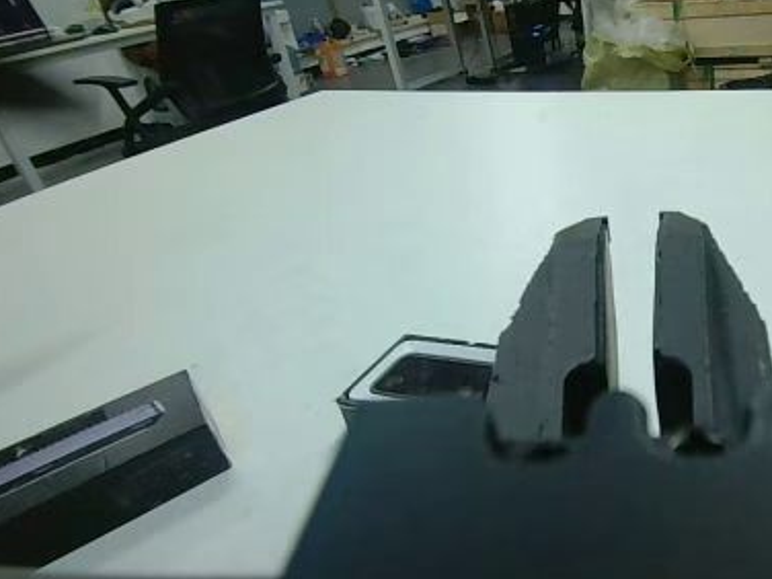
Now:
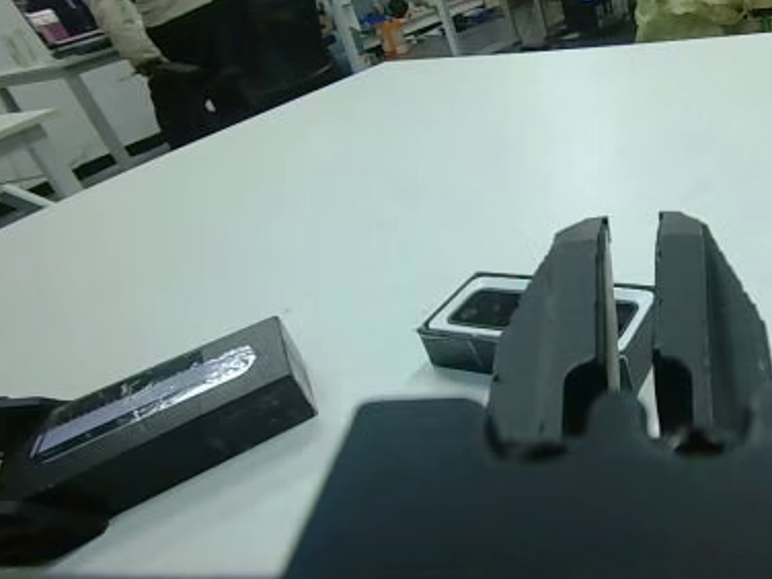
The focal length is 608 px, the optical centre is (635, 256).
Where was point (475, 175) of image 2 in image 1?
[415, 219]
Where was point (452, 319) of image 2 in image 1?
[375, 388]
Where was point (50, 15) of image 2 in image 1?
out of view
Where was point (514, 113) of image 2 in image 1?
[458, 155]
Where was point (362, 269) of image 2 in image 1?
[286, 319]
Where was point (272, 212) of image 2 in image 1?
[188, 249]
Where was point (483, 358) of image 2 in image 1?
hidden
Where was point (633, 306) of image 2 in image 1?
hidden
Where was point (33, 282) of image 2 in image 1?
out of view
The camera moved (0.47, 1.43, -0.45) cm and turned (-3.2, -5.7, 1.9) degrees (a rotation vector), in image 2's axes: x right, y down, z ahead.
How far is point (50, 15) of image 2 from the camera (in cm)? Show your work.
In image 1: out of view, so can't triangulate
Depth by eye ≈ 215.9 cm
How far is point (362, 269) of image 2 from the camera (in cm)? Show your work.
In image 1: (286, 319)
Lens distortion: small
With the camera's turn undone = (286, 319) rotated by (3.2, 5.7, -1.9) degrees = (365, 292)
Parallax in y = 292 - 269 = 23 px
Pixels from centre = 292 - 256 = 36 px
Depth = (focal length · move down - pixels from centre · move ahead) / parallax = (608 · 1.43 - 36 · (-0.45)) / 23 = (869.44 - (-16.2)) / 23 = 885.64 / 23 = 38.5 cm
